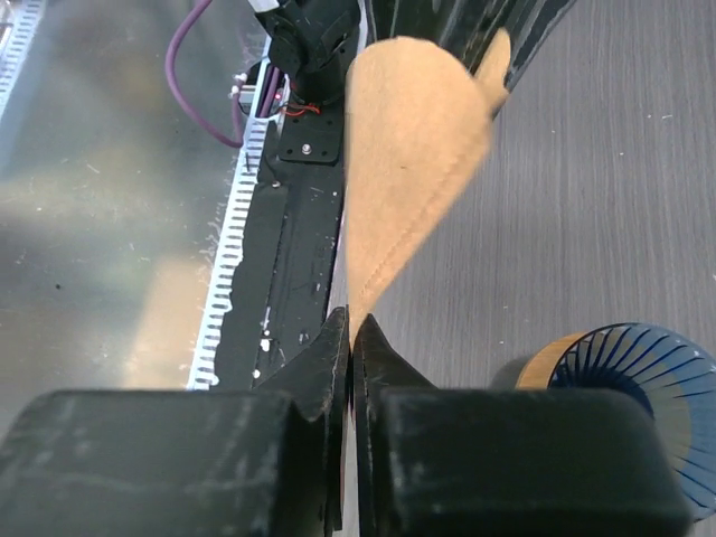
Q: Taking depth into account, what's the distance between the point at column 667, row 179 and the point at column 313, row 265?
A: 373 millimetres
Q: What distance separates the point at column 219, row 422 from the point at column 561, row 317?
A: 436 millimetres
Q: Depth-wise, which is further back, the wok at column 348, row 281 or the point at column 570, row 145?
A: wok not found
Q: Find a dark blue ribbed dripper and give the pixel.
A: column 640, row 386
Q: I want to know how far the orange-brown cup at column 539, row 360 is from the camera.
A: 275 millimetres
